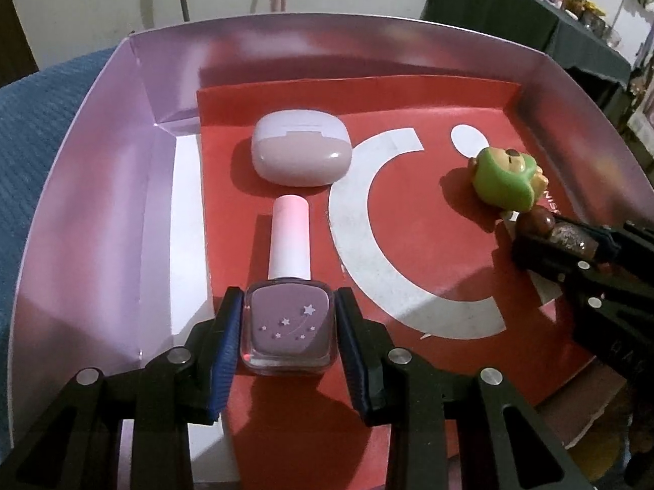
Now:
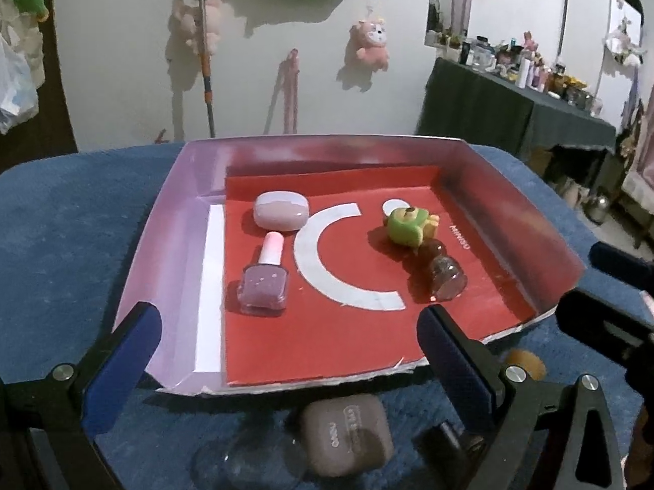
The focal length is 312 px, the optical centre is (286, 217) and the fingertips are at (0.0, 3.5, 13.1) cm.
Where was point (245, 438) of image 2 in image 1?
out of view
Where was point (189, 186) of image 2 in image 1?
[137, 105]
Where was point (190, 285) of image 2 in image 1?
[151, 301]
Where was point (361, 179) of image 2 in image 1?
[414, 90]
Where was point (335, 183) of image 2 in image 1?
[378, 95]
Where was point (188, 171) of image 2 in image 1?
[133, 79]
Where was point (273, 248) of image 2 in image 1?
[294, 235]
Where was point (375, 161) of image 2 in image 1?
[429, 63]
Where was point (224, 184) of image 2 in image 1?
[196, 99]
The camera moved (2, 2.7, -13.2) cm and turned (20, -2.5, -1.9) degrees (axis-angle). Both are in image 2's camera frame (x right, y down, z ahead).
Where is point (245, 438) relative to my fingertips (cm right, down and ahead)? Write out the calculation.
In image 1: out of view, so can't triangulate
Depth ~ 14.7 cm
Right of the camera ~ -2.4 cm
Down from the camera ~ 12.8 cm
From the fingertips = (right, down, depth) - fingertips = (-2.4, 12.8, 14.7) - (0.0, 3.5, 13.1) = (-2.4, 9.3, 1.6) cm
Between the fingers? no
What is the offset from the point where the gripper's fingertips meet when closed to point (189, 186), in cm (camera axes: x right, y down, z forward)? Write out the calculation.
In image 1: (137, 105)
Lens distortion: too large to triangulate
Depth ~ 30.3 cm
Right of the camera ~ -9.8 cm
Down from the camera ~ -3.1 cm
From the fingertips = (right, down, depth) - fingertips = (-9.8, -3.1, 30.3) - (0.0, 3.5, 13.1) = (-9.8, -6.6, 17.2) cm
Between the fingers? no
